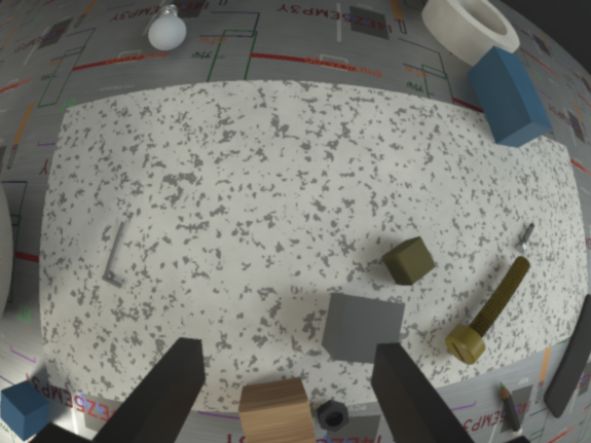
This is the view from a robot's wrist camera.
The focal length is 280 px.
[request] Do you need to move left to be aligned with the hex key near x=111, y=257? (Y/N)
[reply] Y
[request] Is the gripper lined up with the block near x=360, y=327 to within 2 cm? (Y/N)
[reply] N
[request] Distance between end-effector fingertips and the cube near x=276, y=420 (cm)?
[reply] 5.0
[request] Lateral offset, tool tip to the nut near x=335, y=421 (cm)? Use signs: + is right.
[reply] 3.2
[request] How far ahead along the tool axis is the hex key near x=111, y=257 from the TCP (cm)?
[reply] 5.9
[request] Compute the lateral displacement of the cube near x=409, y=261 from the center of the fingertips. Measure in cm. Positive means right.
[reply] 7.3
